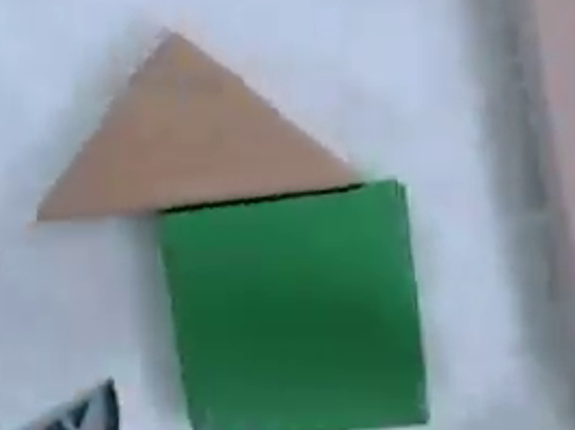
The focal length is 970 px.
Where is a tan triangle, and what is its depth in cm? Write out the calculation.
Position in the image: (189, 137)
Opposite edges: (176, 33), (199, 205)
Size in the image = √((199 − 176)² + (205 − 33)²) = 174 px
Physical size ≈ 2.5 cm
Distance = focal length × physical size ÷ size in the image = 970 × 2.5 ÷ 174 = 13.9 cm
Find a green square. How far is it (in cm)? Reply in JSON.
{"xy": [297, 307], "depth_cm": 14.2}
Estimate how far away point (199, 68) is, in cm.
13.9
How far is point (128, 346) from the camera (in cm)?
15.5
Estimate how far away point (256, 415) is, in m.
0.146
